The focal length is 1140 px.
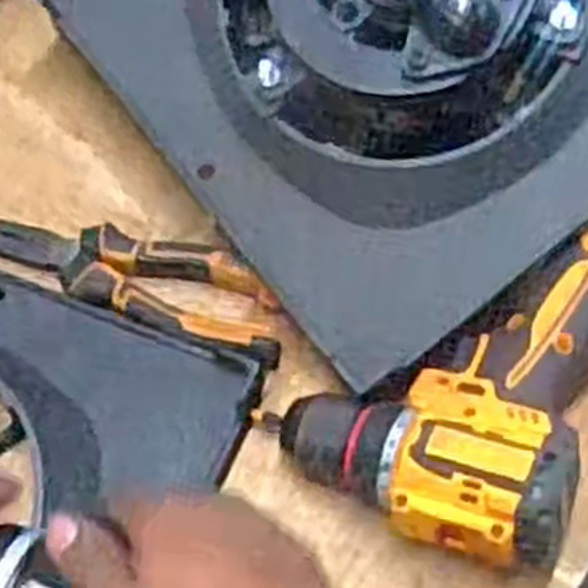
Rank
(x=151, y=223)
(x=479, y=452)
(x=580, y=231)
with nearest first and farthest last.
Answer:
(x=479, y=452)
(x=580, y=231)
(x=151, y=223)

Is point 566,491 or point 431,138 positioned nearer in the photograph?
point 566,491

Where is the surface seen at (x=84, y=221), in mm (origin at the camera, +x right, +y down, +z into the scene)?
(-118, -41, 662)

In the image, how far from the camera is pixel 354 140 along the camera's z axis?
23.69 inches

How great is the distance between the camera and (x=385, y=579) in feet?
1.838

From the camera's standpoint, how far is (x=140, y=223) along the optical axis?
65.4 cm

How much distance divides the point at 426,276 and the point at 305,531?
0.148 meters

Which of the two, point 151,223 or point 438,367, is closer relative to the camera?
point 438,367

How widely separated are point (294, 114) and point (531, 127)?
0.402 feet

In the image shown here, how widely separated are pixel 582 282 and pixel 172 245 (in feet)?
0.723

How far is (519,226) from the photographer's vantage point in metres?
0.592

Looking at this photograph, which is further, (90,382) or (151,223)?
(151,223)

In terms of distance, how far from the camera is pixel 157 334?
0.600m

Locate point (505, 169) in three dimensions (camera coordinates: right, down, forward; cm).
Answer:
(11.0, -6.5, 59.1)

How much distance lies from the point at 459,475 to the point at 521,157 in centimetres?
17.5

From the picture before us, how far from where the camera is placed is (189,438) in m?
0.571

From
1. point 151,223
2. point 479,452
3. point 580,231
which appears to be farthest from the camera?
point 151,223

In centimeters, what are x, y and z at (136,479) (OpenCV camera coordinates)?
(-7.7, 9.1, 56.7)

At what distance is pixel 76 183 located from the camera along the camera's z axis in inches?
26.29

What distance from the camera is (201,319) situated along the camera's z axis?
23.55 inches

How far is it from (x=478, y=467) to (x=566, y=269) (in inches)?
4.68

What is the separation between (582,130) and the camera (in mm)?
580
